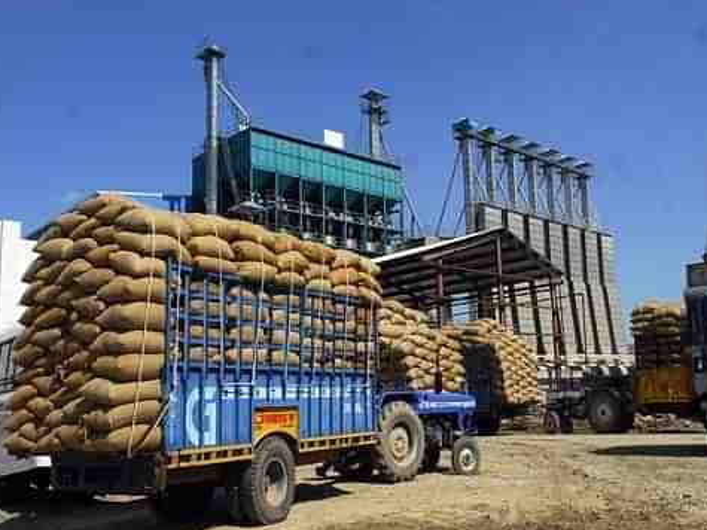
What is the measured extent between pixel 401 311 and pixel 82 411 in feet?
40.8

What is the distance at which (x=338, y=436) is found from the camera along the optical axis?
11.1 m

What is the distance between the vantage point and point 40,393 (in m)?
8.98

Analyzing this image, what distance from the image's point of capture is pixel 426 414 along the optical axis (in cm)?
1390

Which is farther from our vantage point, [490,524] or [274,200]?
[274,200]

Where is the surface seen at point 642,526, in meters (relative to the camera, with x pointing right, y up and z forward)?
(2.90, -2.62, 8.37)

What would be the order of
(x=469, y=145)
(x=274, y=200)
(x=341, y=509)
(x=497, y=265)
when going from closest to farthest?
(x=341, y=509), (x=497, y=265), (x=274, y=200), (x=469, y=145)

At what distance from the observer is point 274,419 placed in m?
9.76

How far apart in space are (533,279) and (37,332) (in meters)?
25.5

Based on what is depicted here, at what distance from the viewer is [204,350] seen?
8939mm

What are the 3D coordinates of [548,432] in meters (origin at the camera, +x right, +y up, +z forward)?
(6.11, -5.25, 26.27)

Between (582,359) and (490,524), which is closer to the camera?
(490,524)

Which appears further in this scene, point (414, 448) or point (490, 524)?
point (414, 448)

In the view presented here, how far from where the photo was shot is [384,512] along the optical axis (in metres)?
9.98

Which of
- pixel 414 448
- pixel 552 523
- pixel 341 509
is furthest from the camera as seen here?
pixel 414 448

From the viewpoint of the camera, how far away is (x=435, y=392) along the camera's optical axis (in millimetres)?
14276

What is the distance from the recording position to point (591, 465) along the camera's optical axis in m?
14.9

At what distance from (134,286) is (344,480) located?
647 cm

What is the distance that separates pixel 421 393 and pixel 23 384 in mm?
6532

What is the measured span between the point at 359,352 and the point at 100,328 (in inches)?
169

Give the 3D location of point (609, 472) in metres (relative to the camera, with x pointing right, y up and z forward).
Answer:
(4.14, -3.36, 13.52)

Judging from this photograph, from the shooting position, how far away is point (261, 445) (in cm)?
951

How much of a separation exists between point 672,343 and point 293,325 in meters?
15.2
